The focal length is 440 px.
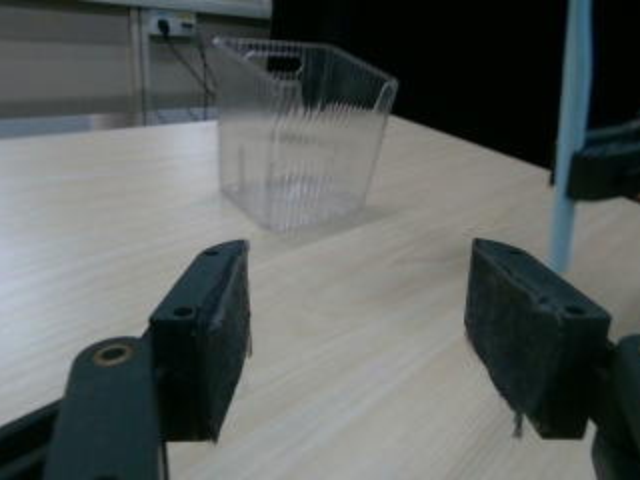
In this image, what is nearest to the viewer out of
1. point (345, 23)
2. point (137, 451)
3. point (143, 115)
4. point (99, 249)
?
point (137, 451)

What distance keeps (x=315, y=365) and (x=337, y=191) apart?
160mm

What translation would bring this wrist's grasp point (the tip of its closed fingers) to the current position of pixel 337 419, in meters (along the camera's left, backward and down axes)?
(0.004, -0.071, 0.069)

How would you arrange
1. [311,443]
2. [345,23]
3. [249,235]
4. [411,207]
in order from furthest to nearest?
[345,23] > [411,207] > [249,235] > [311,443]

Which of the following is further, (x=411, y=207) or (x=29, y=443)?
(x=411, y=207)

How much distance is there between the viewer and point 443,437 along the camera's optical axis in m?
0.184

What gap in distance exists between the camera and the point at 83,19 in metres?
1.362

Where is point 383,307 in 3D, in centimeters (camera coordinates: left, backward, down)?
(-3.7, -25.6, 4.0)

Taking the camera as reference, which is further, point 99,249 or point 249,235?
point 249,235

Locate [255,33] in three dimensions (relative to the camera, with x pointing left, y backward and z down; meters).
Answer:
(0.257, -1.723, -0.822)

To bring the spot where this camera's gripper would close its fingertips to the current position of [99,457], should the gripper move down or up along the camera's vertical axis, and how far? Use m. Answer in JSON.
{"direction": "down", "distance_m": 0.017}

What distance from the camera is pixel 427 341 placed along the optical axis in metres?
0.235

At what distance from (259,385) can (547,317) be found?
149 mm

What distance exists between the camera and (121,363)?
0.065 meters

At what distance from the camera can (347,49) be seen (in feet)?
4.589

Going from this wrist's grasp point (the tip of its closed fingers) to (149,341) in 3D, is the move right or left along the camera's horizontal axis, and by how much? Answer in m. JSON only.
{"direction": "left", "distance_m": 0.038}

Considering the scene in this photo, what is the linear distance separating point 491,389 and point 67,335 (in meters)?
0.205

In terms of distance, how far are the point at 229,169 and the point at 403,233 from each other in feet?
0.474

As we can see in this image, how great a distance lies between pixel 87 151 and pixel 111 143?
30mm

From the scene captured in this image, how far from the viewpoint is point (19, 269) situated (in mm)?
241

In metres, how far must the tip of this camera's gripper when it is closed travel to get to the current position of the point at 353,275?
0.169

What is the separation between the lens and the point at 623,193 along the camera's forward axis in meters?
0.191

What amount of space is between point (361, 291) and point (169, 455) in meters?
0.142

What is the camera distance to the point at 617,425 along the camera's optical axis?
6.3cm

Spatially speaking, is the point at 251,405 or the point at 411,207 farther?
the point at 411,207

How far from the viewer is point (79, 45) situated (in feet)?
4.565

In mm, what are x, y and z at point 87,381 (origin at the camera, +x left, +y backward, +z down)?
(32, -61, 20)
